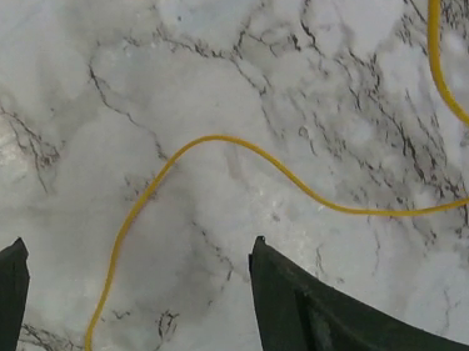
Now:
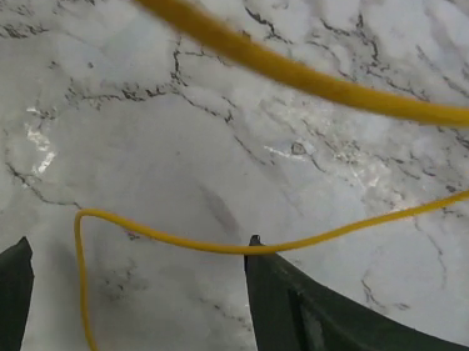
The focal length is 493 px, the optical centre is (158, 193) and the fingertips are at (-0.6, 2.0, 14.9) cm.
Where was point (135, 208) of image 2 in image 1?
[171, 134]
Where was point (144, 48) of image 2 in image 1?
[221, 20]
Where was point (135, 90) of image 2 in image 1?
[204, 48]
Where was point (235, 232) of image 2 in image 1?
[237, 180]
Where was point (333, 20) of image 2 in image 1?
[356, 51]
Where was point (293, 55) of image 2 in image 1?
[322, 65]
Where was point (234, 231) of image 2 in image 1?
[237, 179]
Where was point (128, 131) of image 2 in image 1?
[187, 75]
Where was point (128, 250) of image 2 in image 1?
[153, 164]
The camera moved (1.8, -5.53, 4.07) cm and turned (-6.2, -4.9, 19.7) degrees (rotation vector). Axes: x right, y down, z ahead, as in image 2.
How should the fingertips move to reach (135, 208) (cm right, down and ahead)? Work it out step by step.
In image 1: (171, 134)
Lens distortion: small
With the camera's turn undone = (171, 134) rotated by (6.2, 4.9, -19.7) degrees = (183, 71)
Disparity in y = 71 - 208 = -137 px
Pixels from centre = 71 - 193 = -122 px
Depth = (focal length · move down - pixels from centre · move ahead) / disparity = (493 · (-5.53) - (-122) · 4.07) / (-137) = (-2726.29 - (-496.54)) / (-137) = -2229.75 / (-137) = 16.3 cm
Right of the camera = (x - centre x) · depth / focal length = (135 - 158) · 16.3 / 493 = -0.8 cm
Down from the camera = (y - centre y) · depth / focal length = (208 - 193) · 16.3 / 493 = 0.5 cm
Offset = (right, down, depth) - fingertips = (-0.8, 0.5, 16.3) - (-0.6, 2.0, 14.9) = (-0.2, -1.5, 1.4) cm
Between the fingers? no
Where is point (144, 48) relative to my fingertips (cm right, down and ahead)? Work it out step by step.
In image 1: (221, 20)
Lens distortion: small
With the camera's turn undone = (221, 20) rotated by (6.2, 4.9, -19.7) degrees = (192, -63)
Disparity in y = -63 - 48 = -111 px
Pixels from centre = -63 - 193 = -256 px
Depth = (focal length · move down - pixels from centre · move ahead) / disparity = (493 · (-5.53) - (-256) · 4.07) / (-111) = (-2726.29 - (-1041.92)) / (-111) = -1684.37 / (-111) = 15.2 cm
Right of the camera = (x - centre x) · depth / focal length = (144 - 158) · 15.2 / 493 = -0.4 cm
Down from the camera = (y - centre y) · depth / focal length = (48 - 193) · 15.2 / 493 = -4.5 cm
Offset = (right, down, depth) - fingertips = (-0.4, -4.5, 15.2) - (-0.6, 2.0, 14.9) = (0.2, -6.5, 0.3) cm
Between the fingers? no
